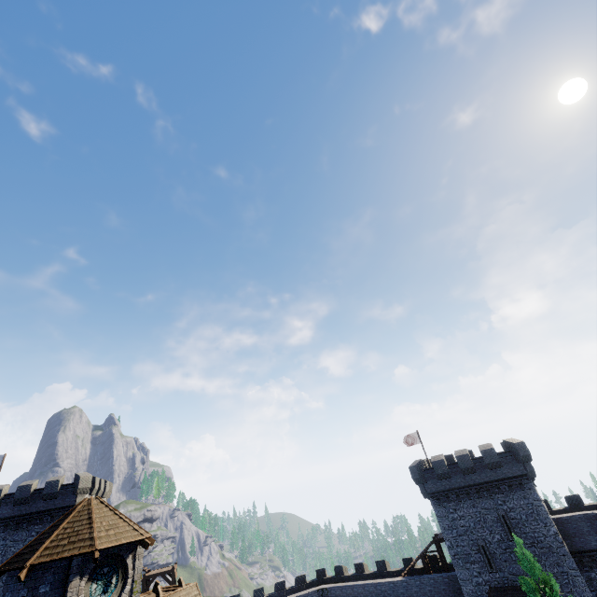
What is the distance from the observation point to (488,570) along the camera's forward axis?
27922 millimetres

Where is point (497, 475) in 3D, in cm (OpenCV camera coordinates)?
(1996, 1772, 2992)

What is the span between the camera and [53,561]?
1259 cm

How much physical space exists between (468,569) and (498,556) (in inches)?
122

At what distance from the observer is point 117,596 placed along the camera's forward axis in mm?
13688

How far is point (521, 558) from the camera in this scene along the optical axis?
21.8 meters

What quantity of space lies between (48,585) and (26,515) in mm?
28613

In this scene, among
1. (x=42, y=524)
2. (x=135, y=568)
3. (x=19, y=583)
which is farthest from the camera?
(x=42, y=524)

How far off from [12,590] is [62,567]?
6.59 ft

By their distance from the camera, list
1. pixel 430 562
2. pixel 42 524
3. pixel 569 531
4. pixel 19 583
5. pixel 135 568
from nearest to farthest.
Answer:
pixel 19 583
pixel 135 568
pixel 569 531
pixel 42 524
pixel 430 562

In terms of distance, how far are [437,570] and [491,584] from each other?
9.31 metres

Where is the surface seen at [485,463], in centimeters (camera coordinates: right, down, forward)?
(1904, 1676, 3039)

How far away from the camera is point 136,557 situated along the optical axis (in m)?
14.8

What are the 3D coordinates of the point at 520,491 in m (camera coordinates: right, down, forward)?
(21.54, 18.72, 29.02)

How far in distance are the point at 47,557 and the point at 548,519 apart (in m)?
37.8

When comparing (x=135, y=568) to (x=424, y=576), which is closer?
(x=135, y=568)

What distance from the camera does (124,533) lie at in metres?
14.7

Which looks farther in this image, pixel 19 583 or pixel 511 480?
pixel 511 480

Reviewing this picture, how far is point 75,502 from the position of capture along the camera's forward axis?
32781mm

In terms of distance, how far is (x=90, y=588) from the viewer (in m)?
13.1

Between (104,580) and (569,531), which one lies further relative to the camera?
(569,531)

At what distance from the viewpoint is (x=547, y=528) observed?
89.1 feet

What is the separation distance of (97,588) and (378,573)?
123ft
